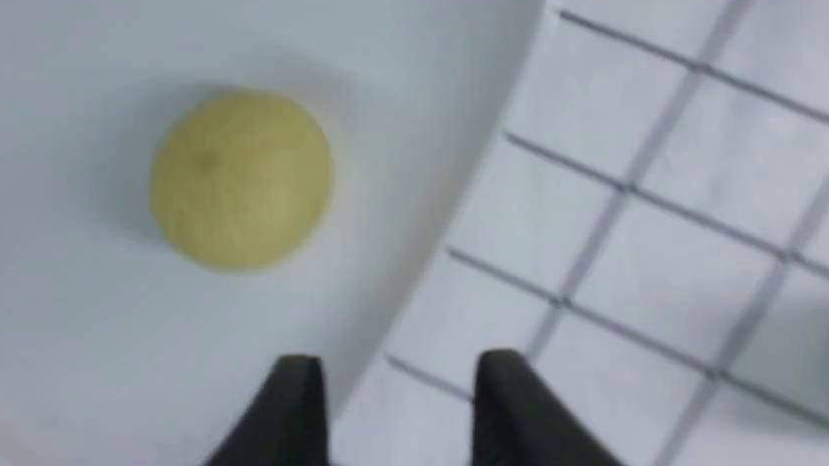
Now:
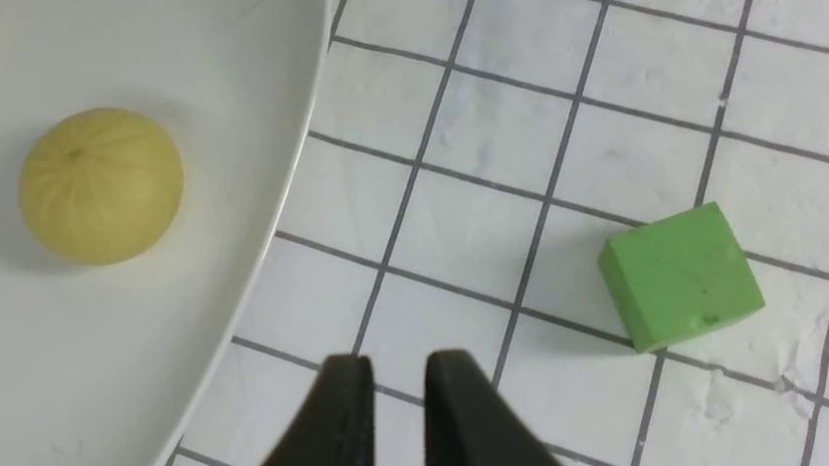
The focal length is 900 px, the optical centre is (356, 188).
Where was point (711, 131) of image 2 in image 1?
out of view
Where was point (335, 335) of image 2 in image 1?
hidden
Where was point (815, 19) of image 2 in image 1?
out of view
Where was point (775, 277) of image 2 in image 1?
out of view
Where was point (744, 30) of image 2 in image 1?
out of view
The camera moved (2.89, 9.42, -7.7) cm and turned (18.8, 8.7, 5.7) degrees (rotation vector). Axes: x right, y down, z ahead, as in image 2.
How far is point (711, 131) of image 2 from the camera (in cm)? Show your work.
In image 1: out of view, so can't triangulate
Depth by eye: about 32.0 cm
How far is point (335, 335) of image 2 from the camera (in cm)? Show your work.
In image 1: hidden, so can't triangulate
Depth by eye: about 31.6 cm
